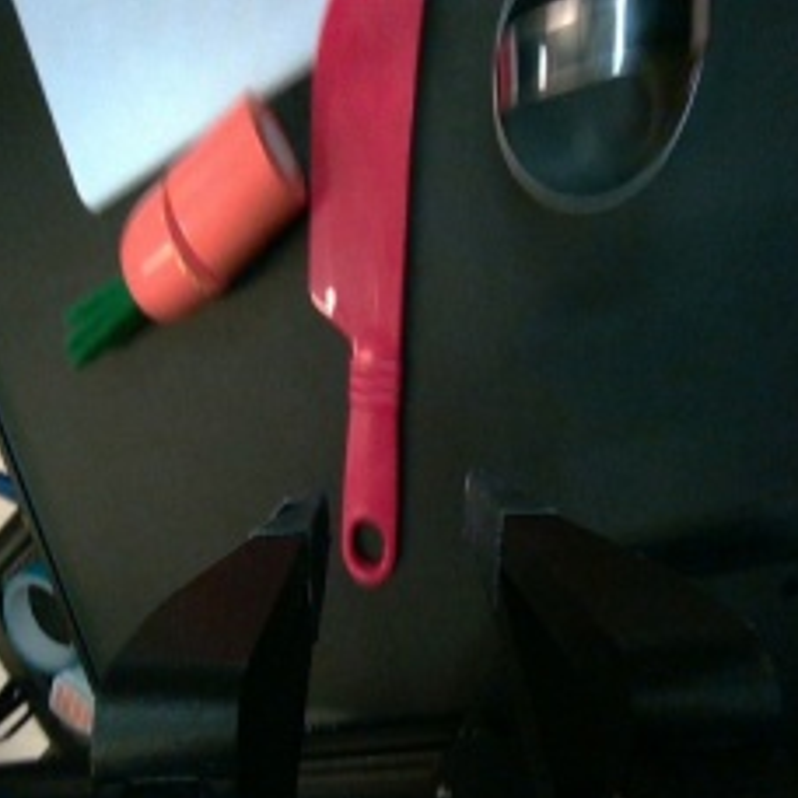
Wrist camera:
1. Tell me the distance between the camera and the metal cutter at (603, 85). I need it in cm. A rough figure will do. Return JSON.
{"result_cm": 17}
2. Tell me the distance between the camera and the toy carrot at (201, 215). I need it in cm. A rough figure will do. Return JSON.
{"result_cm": 20}
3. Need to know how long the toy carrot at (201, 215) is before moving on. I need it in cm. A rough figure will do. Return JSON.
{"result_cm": 12}
